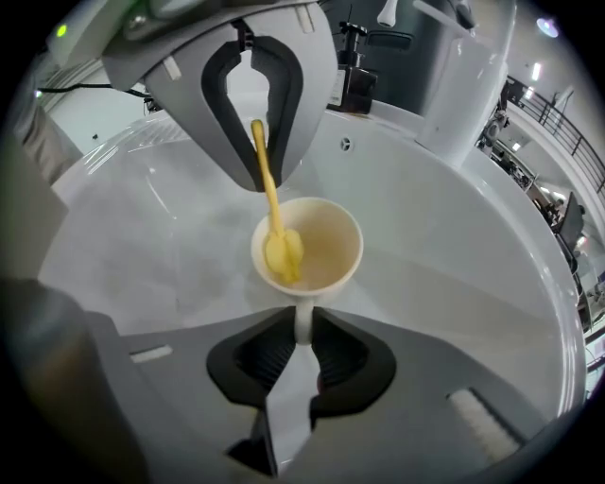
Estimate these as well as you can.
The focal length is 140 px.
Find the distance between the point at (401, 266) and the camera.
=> 13.4cm
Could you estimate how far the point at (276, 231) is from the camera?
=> 11.6cm
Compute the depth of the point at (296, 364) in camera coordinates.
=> 11.8cm
